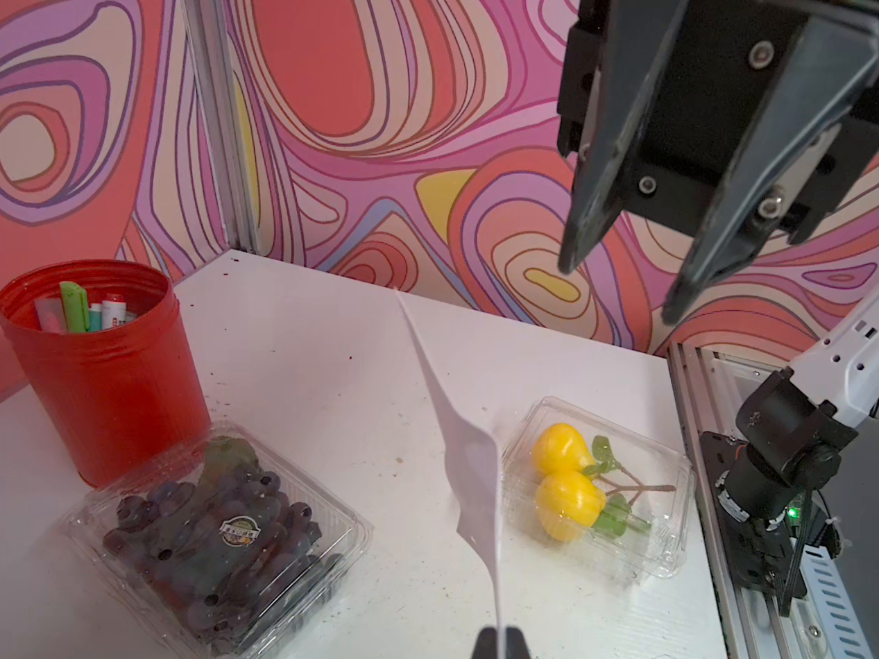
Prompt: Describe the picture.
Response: A white table holds a red bucket of markers and two clear plastic containers of fruit, with robot parts on the right and a colorful swirled backdrop behind.

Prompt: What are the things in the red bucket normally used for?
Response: Writing or drawing

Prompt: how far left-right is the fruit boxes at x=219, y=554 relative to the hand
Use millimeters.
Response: 186 mm to the left.

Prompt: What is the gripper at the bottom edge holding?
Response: A thin, flat white object

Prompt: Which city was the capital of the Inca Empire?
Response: Cusco was the capital of the Inca Empire.

